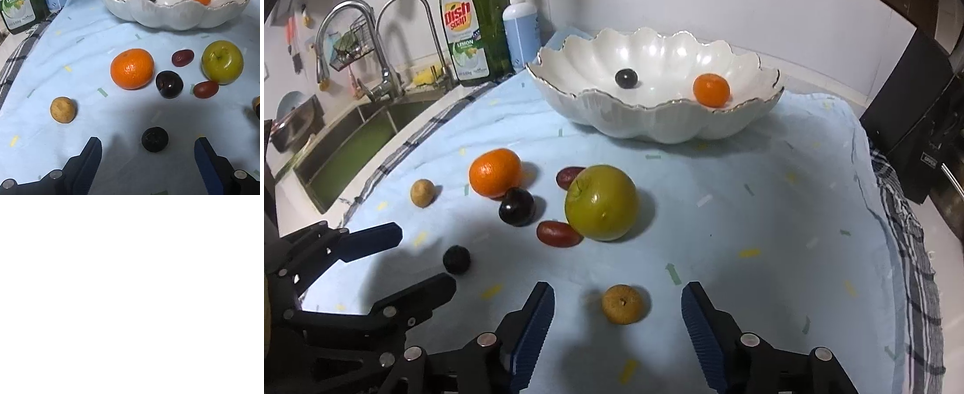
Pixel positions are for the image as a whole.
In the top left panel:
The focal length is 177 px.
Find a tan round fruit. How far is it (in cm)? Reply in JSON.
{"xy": [63, 109], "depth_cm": 15.3}
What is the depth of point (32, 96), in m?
0.18
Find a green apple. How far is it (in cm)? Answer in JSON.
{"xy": [222, 66], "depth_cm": 16.6}
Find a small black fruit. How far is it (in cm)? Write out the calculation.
Position in the image: (155, 139)
Opposite edges: (141, 143), (168, 136)
Size in the image = √((168 − 141)² + (143 − 136)²) = 28 px
True size ≈ 2.3 cm
Depth = focal length × true size / size in the image = 177 × 2.3 / 28 = 14.5 cm
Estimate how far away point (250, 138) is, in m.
0.14
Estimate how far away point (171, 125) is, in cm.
15.9
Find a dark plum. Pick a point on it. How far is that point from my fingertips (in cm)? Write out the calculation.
Where the fingertips would meet: pixel (147, 140), depth ≈ 13.1 cm
Dark plum: pixel (169, 85), depth ≈ 16.9 cm
Forward = object depth − fingertip depth = 16.9 − 13.1 = 3.8 cm
Right of the fingertips ≈ 2.1 cm
Down from the fingertips ≈ -4.4 cm
Distance = √(forward² + right² + down²) = √(3.8² + 2.1² + (-4.4)²) = 6.2 cm
